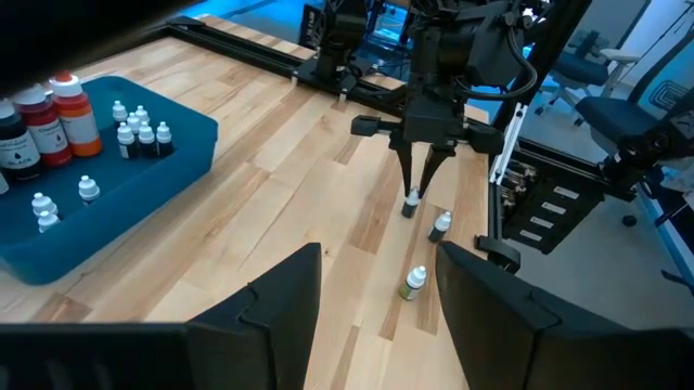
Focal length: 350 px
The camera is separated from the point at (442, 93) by 40 centimeters.
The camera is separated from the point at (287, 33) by 308 centimeters.
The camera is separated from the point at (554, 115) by 330 centimeters.
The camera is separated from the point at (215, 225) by 41 centimeters.
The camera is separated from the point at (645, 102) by 225 centimeters.
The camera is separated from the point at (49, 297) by 31 centimeters.
